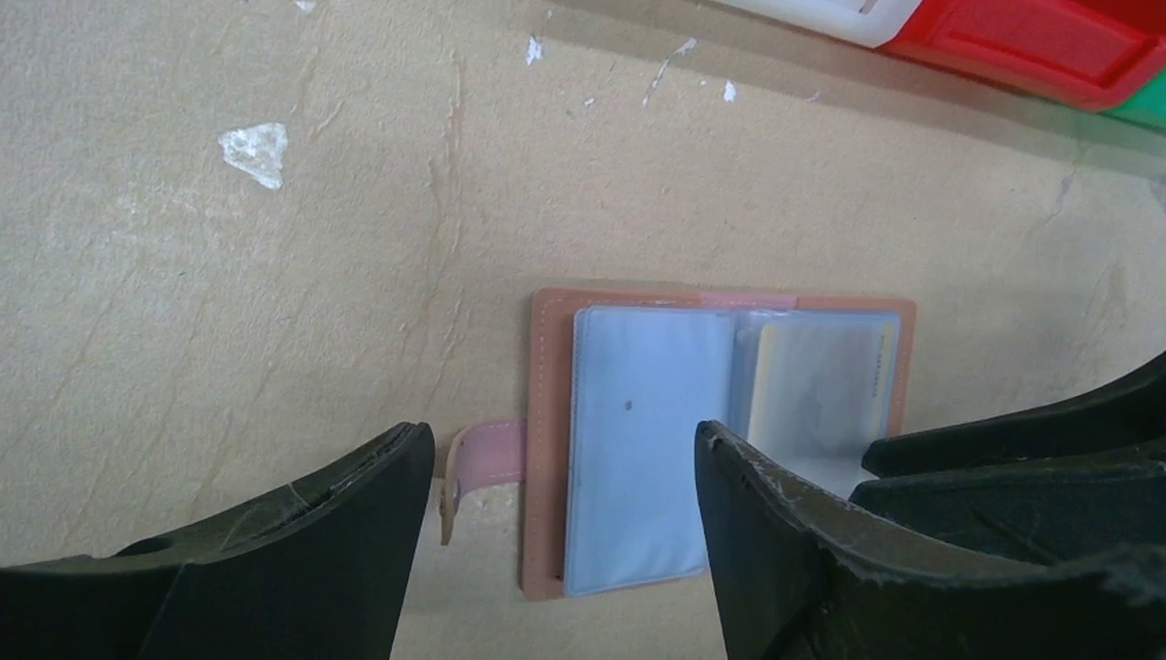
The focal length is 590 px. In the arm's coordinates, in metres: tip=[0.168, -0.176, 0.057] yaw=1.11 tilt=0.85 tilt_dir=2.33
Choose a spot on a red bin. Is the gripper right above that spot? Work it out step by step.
Red bin: at (1074, 51)
Where the gripper would land: (515, 407)
Gap right in the picture ≈ 0.194 m
Gap up in the picture ≈ 0.125 m
Picture right, in the arm's axes = (cos(yaw), sin(yaw)) = (cos(1.11), sin(1.11)) = (0.445, 0.896)
Picture up, in the arm's axes = (-sin(yaw), cos(yaw)) = (-0.896, 0.445)
Move = gap right * picture right + gap up * picture up = 0.194 * (0.445, 0.896) + 0.125 * (-0.896, 0.445) = (-0.026, 0.229) m
Target = tip + move = (0.168, -0.176) + (-0.026, 0.229) = (0.142, 0.053) m
Length of the move = sqrt((-0.026)^2 + 0.229^2) = 0.230 m
Lined up (within 0.02 m)? 0.230 >= 0.02, so no
